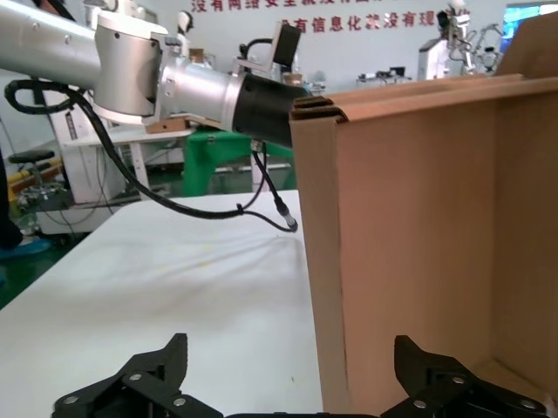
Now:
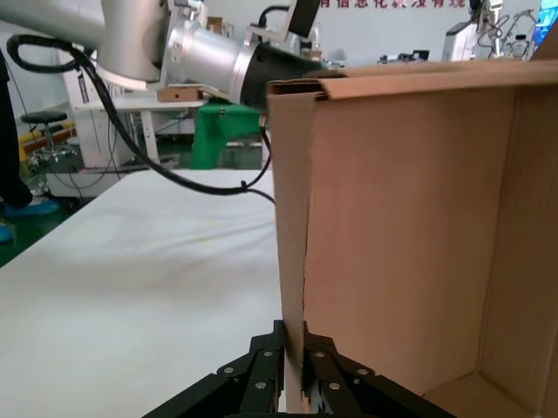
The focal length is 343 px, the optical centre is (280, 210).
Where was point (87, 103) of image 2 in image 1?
[76, 139]
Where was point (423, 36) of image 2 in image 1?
[396, 53]
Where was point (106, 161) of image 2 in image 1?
[97, 195]
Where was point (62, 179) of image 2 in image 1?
[52, 217]
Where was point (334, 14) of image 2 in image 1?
[311, 39]
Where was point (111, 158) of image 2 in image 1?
[101, 192]
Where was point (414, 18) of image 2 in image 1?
[387, 38]
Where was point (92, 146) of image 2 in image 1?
[82, 182]
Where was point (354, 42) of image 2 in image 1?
[332, 63]
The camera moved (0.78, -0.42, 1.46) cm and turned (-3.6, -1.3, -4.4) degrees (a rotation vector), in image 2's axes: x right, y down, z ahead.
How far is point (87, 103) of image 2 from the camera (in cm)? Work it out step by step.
Match in image 1: (76, 139)
Lens distortion: small
With the camera's turn undone = (76, 139) rotated by (3.6, 1.3, 4.4) degrees = (90, 102)
Shift in x = 90 - 87 = 3 px, too small to triangulate
Depth ≈ 271.2 cm
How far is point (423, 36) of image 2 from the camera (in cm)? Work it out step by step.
Match in image 1: (396, 53)
Lens distortion: small
With the camera's turn undone = (396, 53) rotated by (3.6, 1.3, 4.4) degrees = (422, 35)
Shift in x = 422 - 423 = -1 px, too small to triangulate
Depth ≈ 322.7 cm
